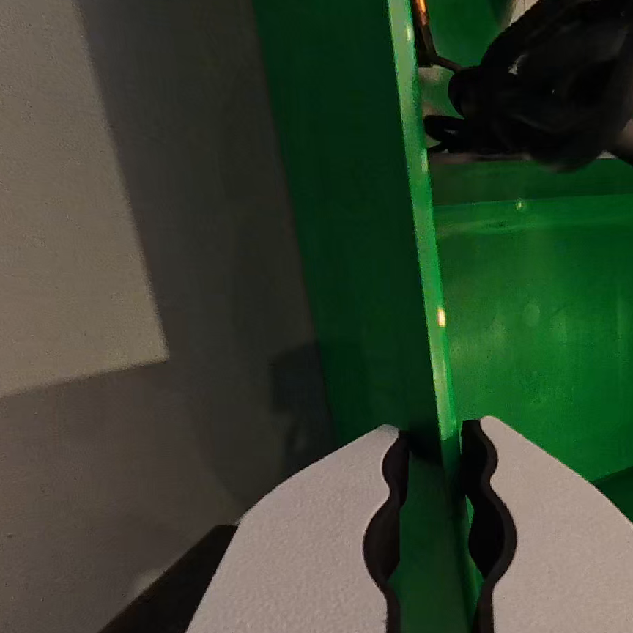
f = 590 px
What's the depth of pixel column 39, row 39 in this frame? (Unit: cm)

19.2 cm

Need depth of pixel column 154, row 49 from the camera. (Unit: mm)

201 mm

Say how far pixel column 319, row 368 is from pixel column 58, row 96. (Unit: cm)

9.9 cm

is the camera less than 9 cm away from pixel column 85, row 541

no

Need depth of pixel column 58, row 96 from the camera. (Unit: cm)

19.2 cm

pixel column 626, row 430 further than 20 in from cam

no

